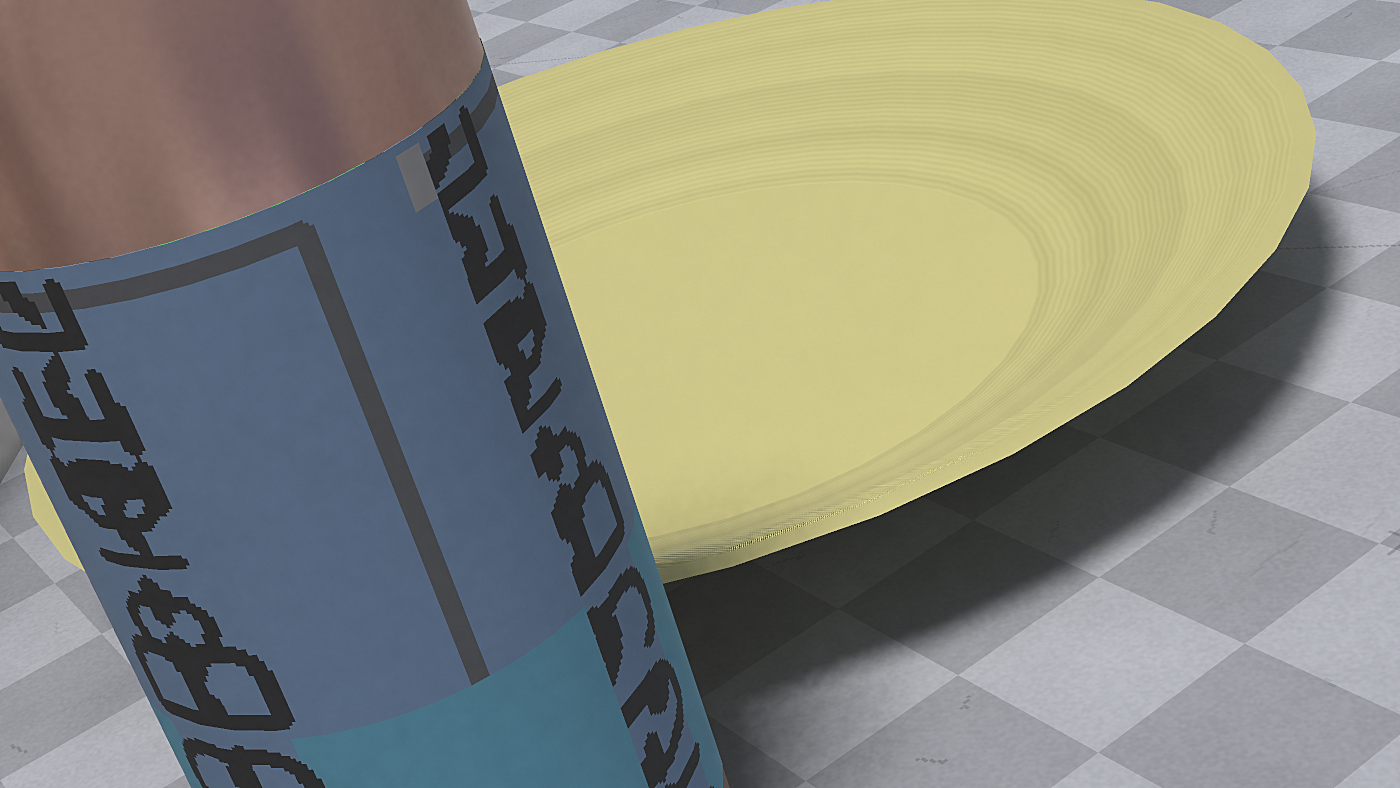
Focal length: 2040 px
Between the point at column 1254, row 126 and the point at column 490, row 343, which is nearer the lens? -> the point at column 490, row 343
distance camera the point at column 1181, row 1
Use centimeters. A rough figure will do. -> 41 cm
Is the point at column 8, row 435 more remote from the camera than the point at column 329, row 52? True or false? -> true
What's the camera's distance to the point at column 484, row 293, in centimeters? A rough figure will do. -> 17 cm
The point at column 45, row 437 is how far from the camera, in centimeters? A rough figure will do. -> 17 cm
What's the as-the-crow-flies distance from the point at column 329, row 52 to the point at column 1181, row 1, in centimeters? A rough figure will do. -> 29 cm
